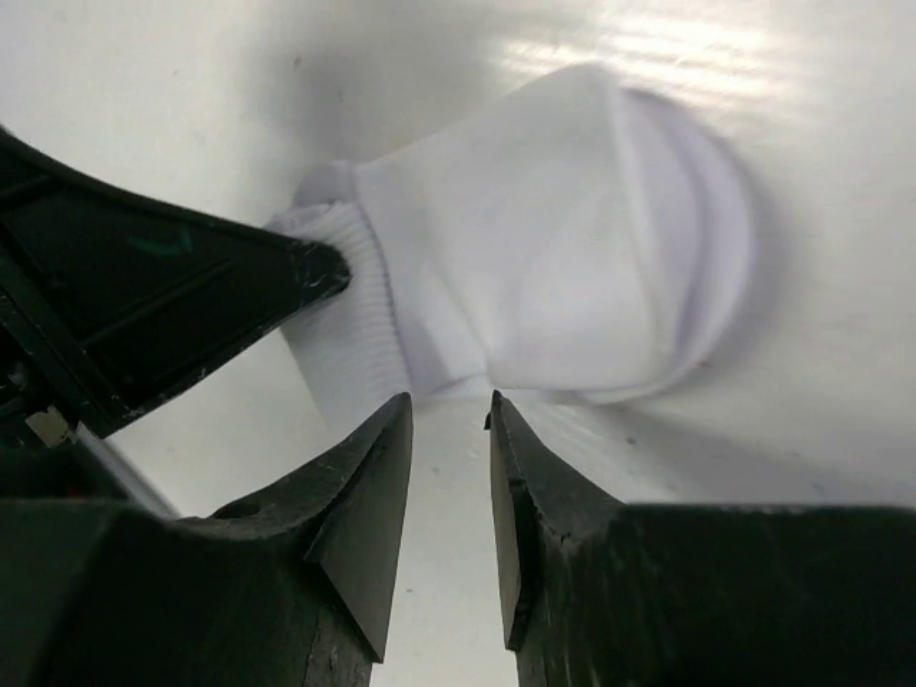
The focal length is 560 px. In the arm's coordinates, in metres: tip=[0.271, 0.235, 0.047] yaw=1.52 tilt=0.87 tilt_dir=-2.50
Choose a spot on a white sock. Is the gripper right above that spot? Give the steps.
White sock: pixel (551, 246)
Going straight down, the gripper lands at: (520, 378)
Offset right in the image: about 0.009 m
Offset up in the image: about 0.041 m
Image right, in the arm's axes = (cos(yaw), sin(yaw)) = (cos(1.52), sin(1.52)) = (0.051, 0.999)
Image up, in the arm's axes = (-sin(yaw), cos(yaw)) = (-0.999, 0.051)
Move = offset right * image right + offset up * image up = 0.009 * (0.051, 0.999) + 0.041 * (-0.999, 0.051) = (-0.041, 0.011) m
Goal = tip + move = (0.271, 0.235) + (-0.041, 0.011) = (0.230, 0.246) m
Length of the move = sqrt((-0.041)^2 + 0.011^2) = 0.042 m
Lined up (within 0.02 m)? 0.042 >= 0.02, so no
